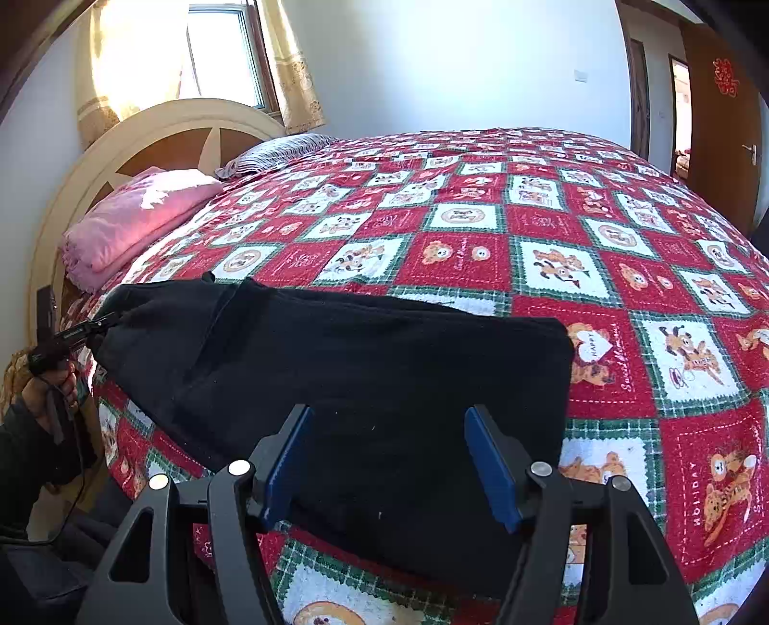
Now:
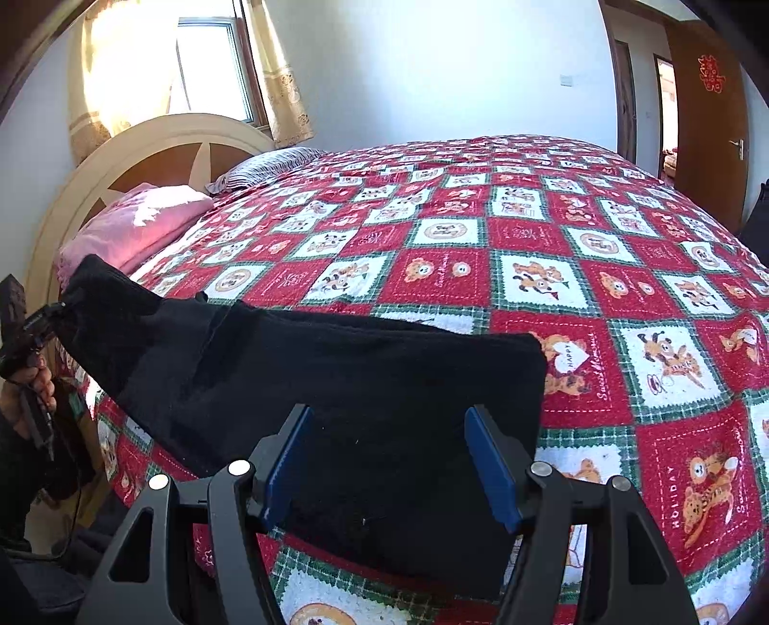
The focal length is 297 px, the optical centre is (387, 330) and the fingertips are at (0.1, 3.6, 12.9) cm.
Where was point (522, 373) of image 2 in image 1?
[544, 360]
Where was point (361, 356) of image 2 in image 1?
[374, 339]
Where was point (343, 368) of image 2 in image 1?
[353, 354]
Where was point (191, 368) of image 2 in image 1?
[194, 354]
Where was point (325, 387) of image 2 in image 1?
[333, 374]
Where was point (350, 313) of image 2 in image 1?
[365, 293]
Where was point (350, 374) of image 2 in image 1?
[361, 360]
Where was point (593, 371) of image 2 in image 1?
[617, 362]
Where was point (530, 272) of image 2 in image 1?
[550, 259]
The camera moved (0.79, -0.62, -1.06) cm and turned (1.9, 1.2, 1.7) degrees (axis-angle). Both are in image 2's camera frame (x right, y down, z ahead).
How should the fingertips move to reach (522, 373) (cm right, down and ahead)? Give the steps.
In image 1: (544, 360)
Lens distortion: too large to triangulate
Depth by eye: about 15.2 cm
Right of the camera: about 7.5 cm
Down from the camera: about 2.4 cm
Offset = (right, down, depth) - fingertips = (7.5, 2.4, 15.2) - (0.1, 3.6, 12.9) = (7.4, -1.2, 2.3) cm
Is that point where the fingertips would close? no
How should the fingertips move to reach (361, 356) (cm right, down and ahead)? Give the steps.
In image 1: (374, 339)
Lens distortion: small
Without the rotation = (374, 339) rotated by (-1.9, -1.2, -1.7) degrees = (368, 349)
Parallax in x = 368 - 361 = 7 px, too small to triangulate
Depth by eye: about 18.7 cm
Right of the camera = (x - centre x) * depth / focal length = (361 - 387) * 18.7 / 297 = -1.6 cm
Down from the camera = (y - centre y) * depth / focal length = (356 - 330) * 18.7 / 297 = 1.6 cm
Offset = (right, down, depth) - fingertips = (-1.6, 1.6, 18.7) - (0.1, 3.6, 12.9) = (-1.7, -2.0, 5.8) cm
Is that point where the fingertips would close? no
